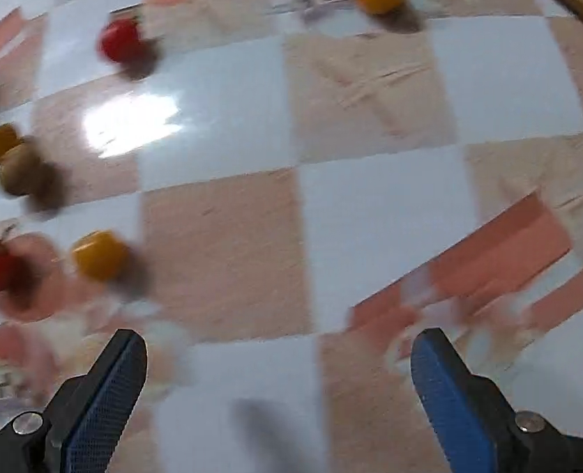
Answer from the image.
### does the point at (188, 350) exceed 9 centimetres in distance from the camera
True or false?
true

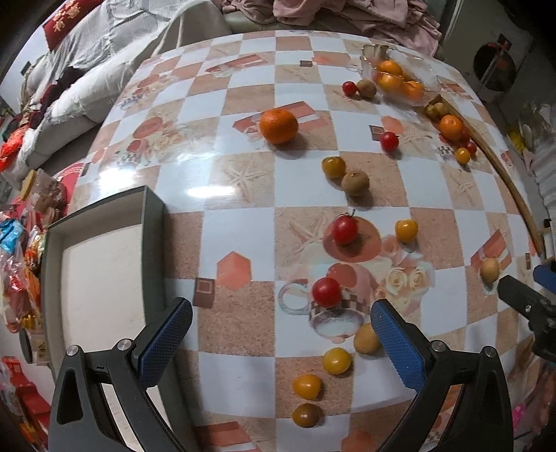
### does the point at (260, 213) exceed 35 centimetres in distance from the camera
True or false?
false

